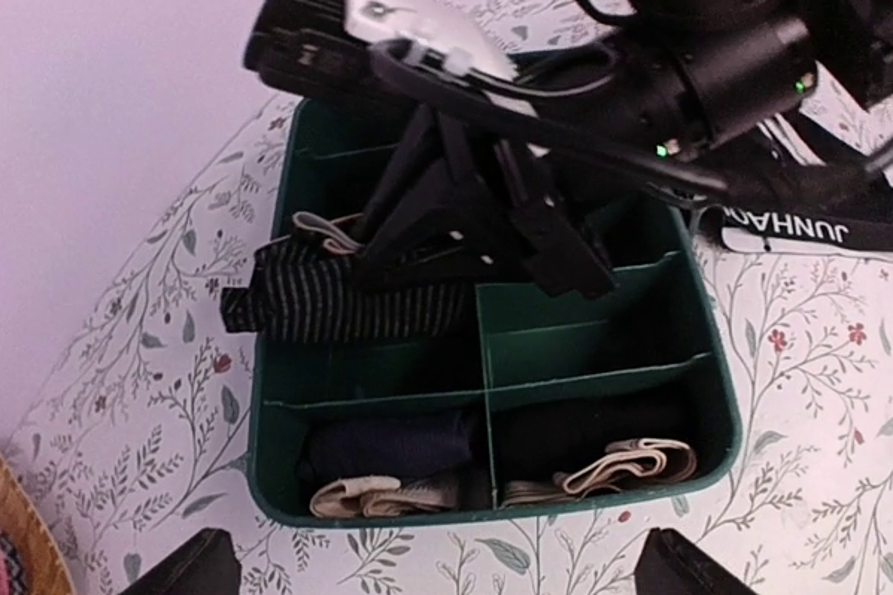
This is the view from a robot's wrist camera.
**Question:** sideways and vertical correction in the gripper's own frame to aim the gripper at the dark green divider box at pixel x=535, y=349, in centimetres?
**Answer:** right by 6.2, then down by 7.7

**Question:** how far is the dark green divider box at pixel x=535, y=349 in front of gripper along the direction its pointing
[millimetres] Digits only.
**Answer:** 217

